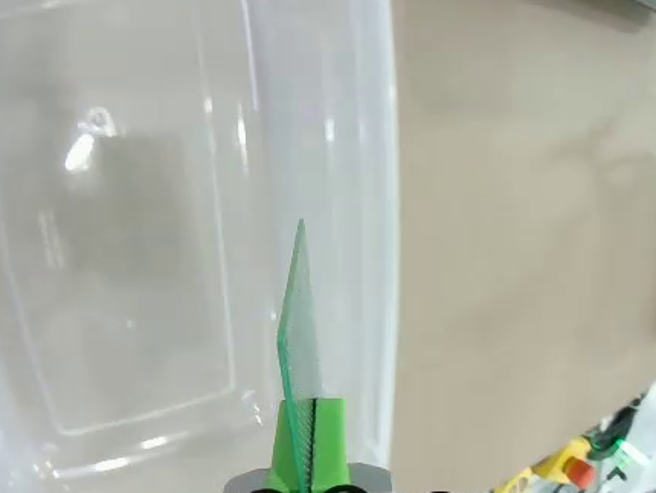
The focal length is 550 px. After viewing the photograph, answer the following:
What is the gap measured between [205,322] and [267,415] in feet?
0.279

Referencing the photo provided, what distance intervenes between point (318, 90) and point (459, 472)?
1.253 ft

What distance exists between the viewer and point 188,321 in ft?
1.022

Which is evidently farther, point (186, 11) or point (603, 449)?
point (603, 449)

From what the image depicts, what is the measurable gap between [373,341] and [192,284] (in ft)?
0.367

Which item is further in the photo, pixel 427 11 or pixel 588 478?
pixel 588 478

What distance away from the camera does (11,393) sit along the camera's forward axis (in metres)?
0.269

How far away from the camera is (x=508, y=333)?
452 mm

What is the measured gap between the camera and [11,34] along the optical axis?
22.7cm

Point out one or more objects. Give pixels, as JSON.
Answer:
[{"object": "board", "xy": [298, 325]}]

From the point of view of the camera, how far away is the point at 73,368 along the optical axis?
0.934 feet

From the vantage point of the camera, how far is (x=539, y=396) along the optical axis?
50.3 centimetres

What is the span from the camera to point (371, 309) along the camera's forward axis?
256mm

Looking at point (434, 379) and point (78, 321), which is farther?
point (434, 379)

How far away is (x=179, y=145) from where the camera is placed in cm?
28.3

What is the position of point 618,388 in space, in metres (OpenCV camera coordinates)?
(0.352, 0.165, 0.589)

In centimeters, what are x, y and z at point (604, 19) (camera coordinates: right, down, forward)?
(24.4, -20.1, 41.8)

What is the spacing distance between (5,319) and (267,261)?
154mm
